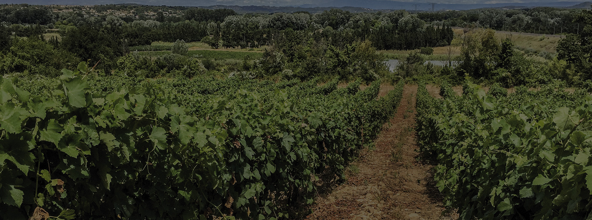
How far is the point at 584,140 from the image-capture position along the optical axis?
1.86 metres

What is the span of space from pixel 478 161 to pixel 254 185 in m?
2.32

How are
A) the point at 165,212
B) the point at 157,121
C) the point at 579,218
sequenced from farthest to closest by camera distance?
the point at 165,212, the point at 157,121, the point at 579,218

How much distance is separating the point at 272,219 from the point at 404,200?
113 inches

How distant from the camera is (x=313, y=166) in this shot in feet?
17.6

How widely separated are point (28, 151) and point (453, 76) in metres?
43.5

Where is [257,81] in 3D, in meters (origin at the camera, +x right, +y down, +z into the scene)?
(-3.00, -2.24, 27.86)

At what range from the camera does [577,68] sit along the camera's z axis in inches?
1250

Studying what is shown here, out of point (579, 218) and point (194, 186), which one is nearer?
point (579, 218)

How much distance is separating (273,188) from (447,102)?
17.9 feet

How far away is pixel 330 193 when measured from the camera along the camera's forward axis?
6.21 meters

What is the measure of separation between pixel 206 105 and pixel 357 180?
3513mm

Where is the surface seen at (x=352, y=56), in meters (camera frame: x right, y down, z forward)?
(6.30, -5.97, 39.04)

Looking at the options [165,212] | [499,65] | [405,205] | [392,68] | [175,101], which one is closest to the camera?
[165,212]

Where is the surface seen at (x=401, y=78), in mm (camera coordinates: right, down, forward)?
(12277, -3665, 41203)

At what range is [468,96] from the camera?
10.4 meters

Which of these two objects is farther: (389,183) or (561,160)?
(389,183)

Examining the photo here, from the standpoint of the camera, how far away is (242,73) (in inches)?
1396

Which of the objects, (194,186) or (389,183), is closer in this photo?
(194,186)

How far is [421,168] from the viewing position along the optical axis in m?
8.23

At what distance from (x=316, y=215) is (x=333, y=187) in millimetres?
1321

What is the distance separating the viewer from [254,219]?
391 cm

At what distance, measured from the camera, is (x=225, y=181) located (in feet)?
11.2
